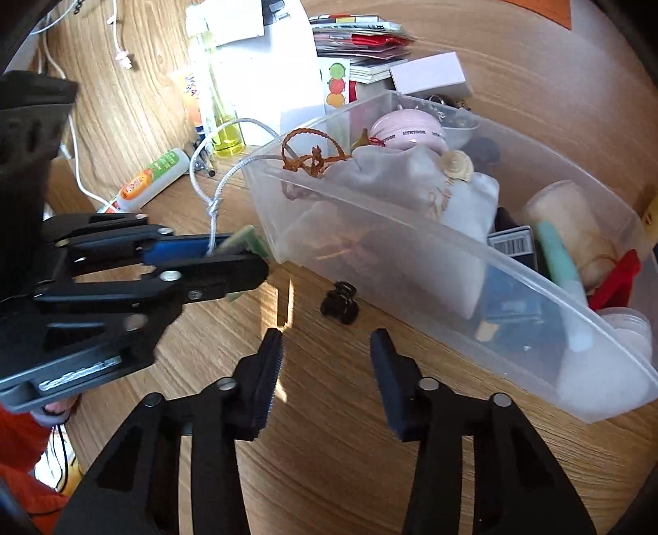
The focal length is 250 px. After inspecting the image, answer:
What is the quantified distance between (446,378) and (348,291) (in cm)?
7.1

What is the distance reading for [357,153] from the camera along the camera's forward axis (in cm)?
11.7

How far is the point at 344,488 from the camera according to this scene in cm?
8.6

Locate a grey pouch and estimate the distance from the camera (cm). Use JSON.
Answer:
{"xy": [415, 181], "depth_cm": 10.3}

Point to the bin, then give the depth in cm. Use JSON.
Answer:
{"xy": [411, 231], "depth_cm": 8.2}

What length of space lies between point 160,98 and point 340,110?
11.57 inches

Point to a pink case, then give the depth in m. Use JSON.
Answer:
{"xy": [406, 131], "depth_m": 0.144}

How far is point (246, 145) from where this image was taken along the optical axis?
0.298 meters

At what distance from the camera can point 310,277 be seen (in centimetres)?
15.9

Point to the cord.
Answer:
(213, 201)

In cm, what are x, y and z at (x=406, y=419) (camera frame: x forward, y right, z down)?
(6.3, 2.4, 4.3)

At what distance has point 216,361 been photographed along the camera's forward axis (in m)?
0.130

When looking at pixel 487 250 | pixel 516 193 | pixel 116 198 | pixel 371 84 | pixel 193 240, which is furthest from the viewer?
pixel 116 198

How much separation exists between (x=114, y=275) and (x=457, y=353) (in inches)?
11.19

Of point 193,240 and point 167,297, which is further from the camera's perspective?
point 193,240

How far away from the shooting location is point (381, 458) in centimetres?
9.3

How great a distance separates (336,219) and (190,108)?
0.340 metres

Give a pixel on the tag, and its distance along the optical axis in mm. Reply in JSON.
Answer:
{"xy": [246, 243], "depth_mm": 126}

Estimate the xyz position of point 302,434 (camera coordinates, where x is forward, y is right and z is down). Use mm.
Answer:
(104, -11, 77)

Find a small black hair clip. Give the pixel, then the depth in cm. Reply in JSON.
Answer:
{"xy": [341, 302], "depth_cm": 13.4}

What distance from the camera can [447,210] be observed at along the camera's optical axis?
4.09 inches

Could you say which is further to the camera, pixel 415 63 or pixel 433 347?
pixel 415 63

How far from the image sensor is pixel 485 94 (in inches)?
7.46
